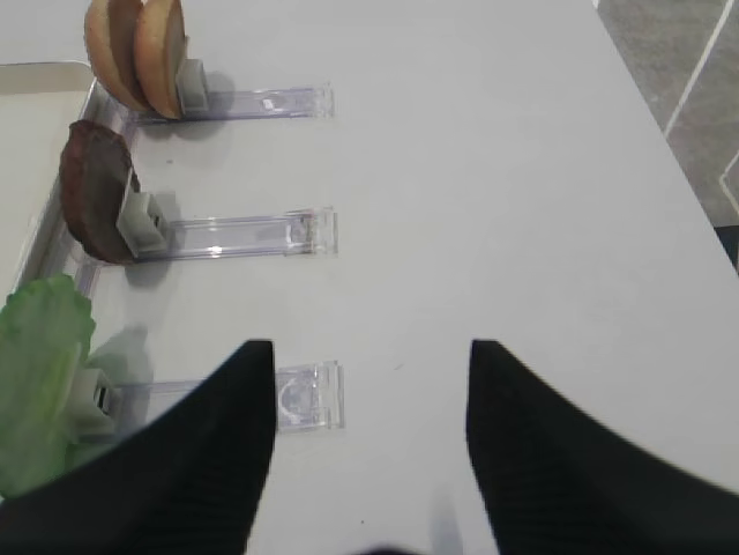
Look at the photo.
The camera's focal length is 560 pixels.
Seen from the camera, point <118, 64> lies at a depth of 412 mm.
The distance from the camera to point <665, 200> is 434 mm.
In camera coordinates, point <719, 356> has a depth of 355 mm.
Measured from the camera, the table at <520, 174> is 449 mm away.
